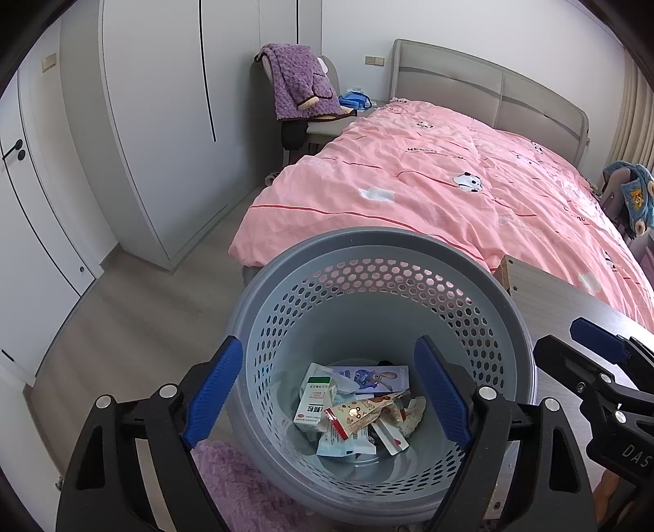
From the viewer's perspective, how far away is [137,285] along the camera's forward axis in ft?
3.33

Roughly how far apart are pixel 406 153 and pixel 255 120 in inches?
42.48

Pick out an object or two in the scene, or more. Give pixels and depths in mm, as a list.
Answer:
- grey perforated bin (408,286): 293 mm
- purple garment (297,82): 957 mm
- pink quilt (449,184): 546 mm

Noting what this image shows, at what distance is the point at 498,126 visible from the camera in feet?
4.71

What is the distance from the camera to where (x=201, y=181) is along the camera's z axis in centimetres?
108.5

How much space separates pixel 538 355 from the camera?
95 mm

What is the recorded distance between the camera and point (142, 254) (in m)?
1.09

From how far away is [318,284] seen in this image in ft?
0.90

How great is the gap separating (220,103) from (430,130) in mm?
1040

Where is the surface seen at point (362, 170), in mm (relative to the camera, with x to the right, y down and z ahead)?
(84, -269, 575)

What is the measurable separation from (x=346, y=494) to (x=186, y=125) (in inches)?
50.25

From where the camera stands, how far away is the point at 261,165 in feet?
4.99

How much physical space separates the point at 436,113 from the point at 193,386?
182.1cm

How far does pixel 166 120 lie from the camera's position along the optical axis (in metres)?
0.73

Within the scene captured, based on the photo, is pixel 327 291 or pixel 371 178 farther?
pixel 371 178

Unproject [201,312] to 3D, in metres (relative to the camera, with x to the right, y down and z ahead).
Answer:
(-0.522, 0.137, 0.941)

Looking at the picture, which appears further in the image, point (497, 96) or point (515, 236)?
point (497, 96)

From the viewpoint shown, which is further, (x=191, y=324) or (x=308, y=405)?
(x=191, y=324)
